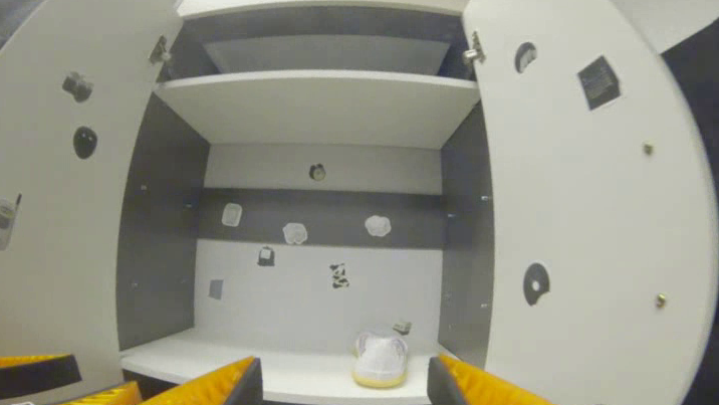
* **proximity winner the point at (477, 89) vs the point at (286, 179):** The point at (477, 89).
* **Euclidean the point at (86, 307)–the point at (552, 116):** 20.2 inches.
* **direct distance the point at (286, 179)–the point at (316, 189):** 2.6 inches.
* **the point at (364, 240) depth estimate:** 24.7 inches.
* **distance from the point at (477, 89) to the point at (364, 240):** 14.9 inches.
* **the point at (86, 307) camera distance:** 9.4 inches.
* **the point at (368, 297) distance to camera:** 23.6 inches.
